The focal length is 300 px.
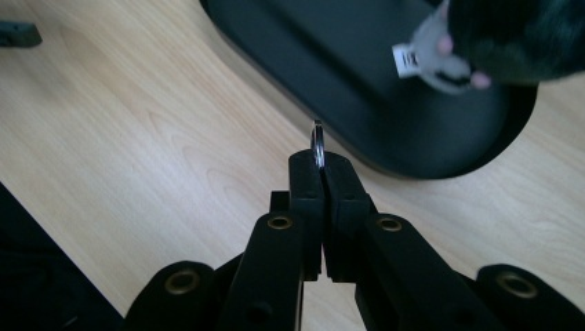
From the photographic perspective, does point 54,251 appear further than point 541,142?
Yes

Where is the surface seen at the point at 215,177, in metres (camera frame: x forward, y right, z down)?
(0.255, -0.064, 0.010)

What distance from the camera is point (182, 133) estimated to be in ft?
0.857

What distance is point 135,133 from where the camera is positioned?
26.5cm

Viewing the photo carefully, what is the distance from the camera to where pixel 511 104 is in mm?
240

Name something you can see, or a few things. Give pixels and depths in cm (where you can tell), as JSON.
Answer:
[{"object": "black oval tray", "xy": [387, 148], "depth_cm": 24.6}, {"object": "thin metal ring", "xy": [318, 144]}, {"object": "small dark plush toy", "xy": [482, 42], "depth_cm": 14.3}]

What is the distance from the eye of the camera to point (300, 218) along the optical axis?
0.242ft

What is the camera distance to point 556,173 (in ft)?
0.769

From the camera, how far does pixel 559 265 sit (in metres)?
0.227

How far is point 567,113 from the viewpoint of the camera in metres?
0.239

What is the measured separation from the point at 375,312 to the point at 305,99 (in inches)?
8.20

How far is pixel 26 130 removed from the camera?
10.80 inches

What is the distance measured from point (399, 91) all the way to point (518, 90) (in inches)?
3.63

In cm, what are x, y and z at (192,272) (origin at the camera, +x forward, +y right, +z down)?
(6.0, -2.0, 2.1)

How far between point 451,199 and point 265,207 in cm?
15.0

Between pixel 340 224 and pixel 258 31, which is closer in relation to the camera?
pixel 340 224

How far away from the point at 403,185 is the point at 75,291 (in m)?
0.335

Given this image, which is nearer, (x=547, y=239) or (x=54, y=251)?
(x=547, y=239)
